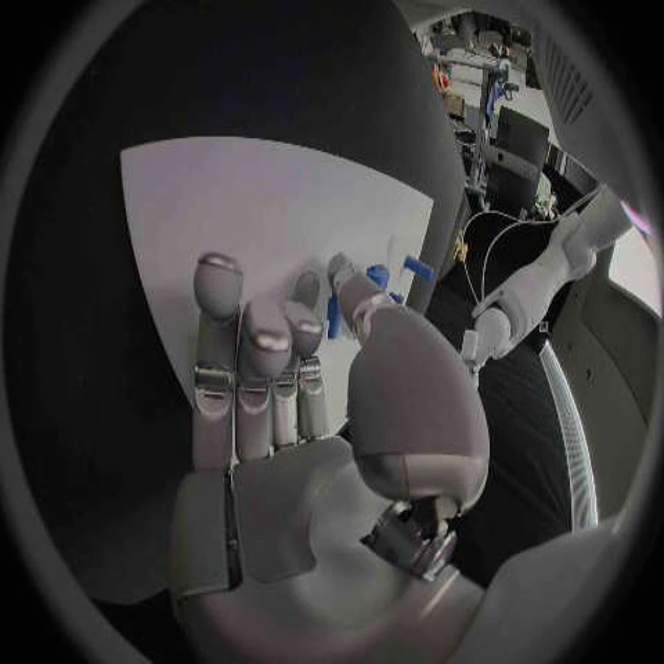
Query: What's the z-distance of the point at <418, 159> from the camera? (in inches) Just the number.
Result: 7.3
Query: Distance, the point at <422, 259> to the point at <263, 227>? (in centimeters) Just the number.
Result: 36.3
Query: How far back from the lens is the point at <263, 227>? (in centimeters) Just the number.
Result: 9.5
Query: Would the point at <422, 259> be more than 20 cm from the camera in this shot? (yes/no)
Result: yes
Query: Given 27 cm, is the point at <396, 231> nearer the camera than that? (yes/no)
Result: yes
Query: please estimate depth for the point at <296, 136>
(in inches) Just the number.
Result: 3.3
